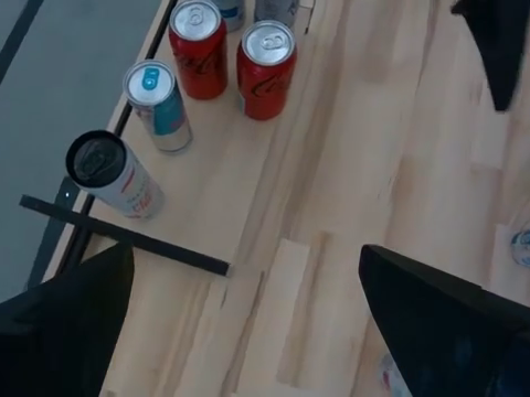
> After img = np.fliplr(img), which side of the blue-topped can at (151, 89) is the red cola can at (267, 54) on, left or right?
left
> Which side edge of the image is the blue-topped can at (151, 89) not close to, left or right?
right
